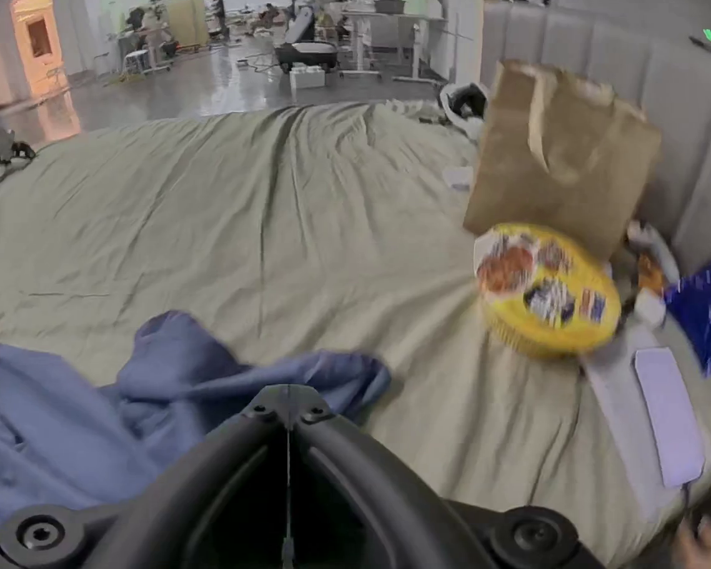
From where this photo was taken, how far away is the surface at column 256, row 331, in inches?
The surface at column 256, row 331 sits about 14.2 inches away.
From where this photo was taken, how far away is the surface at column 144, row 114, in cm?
Maybe 270.5 centimeters.
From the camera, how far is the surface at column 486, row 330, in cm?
About 38.5 centimeters from the camera.
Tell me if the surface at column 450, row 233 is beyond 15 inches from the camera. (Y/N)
Y
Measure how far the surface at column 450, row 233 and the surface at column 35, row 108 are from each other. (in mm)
Estimated: 6359 millimeters.
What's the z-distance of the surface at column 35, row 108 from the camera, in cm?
345.3 centimeters, roughly.
